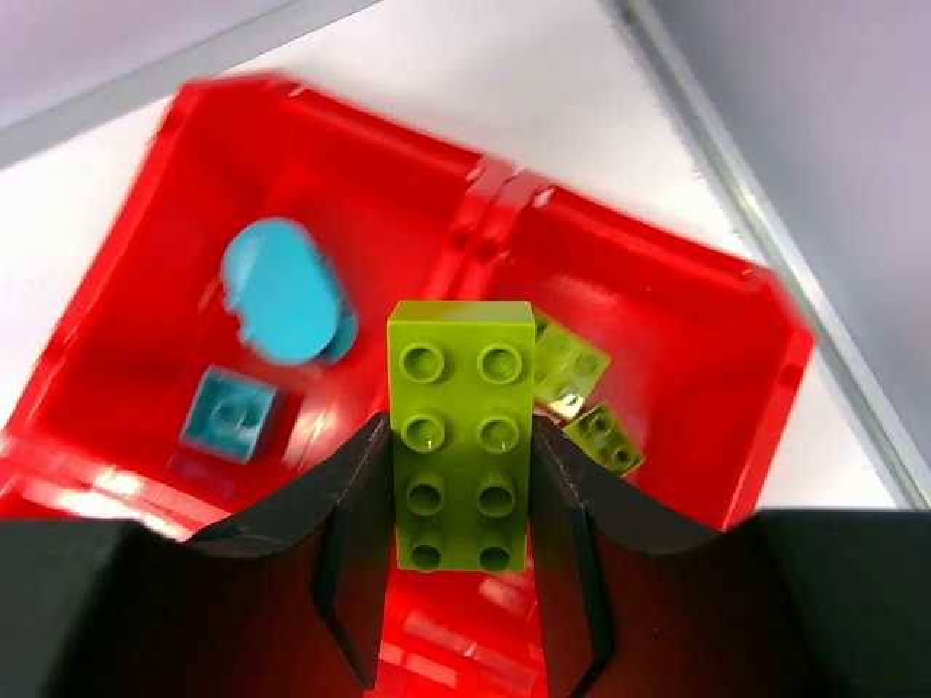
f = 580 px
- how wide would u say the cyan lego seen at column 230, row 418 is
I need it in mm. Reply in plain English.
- The real width of the cyan lego seen at column 230, row 418 is roughly 34 millimeters.
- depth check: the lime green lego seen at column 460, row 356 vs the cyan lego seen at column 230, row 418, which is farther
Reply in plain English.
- Out of the lime green lego seen at column 460, row 356 and the cyan lego seen at column 230, row 418, the one further from the camera is the cyan lego.
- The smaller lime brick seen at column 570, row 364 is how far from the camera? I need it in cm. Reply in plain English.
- The estimated depth of the smaller lime brick seen at column 570, row 364 from the camera is 24.7 centimeters.
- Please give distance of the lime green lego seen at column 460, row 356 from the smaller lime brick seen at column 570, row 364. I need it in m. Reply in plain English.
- The Euclidean distance from the lime green lego seen at column 460, row 356 to the smaller lime brick seen at column 570, row 364 measures 0.135 meters.
